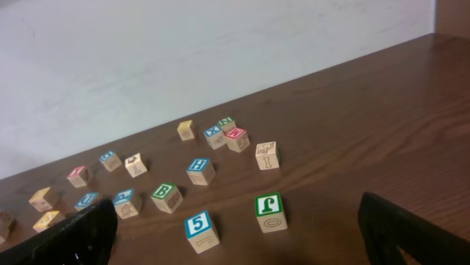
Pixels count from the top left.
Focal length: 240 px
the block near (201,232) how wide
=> roughly 3 centimeters
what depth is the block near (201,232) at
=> Somewhere near 27 centimeters.
